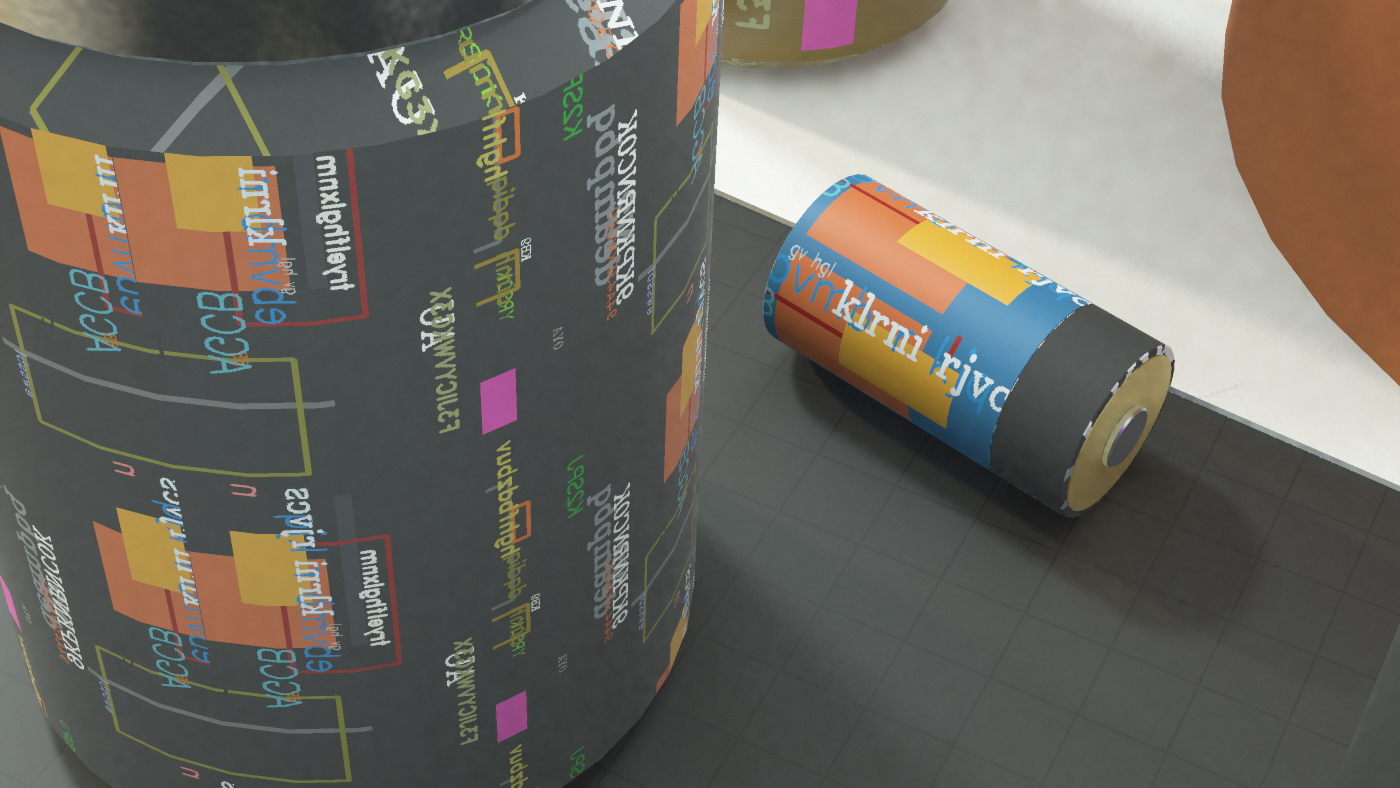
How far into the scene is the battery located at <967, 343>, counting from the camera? Measured from the camera, the battery located at <967, 343> is 30.1 cm away.
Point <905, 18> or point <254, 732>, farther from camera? Checking point <905, 18> against point <254, 732>, the farther from the camera turns out to be point <905, 18>.
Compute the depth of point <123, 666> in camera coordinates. The distance between the lens and point <123, 666> is 24.6 cm.
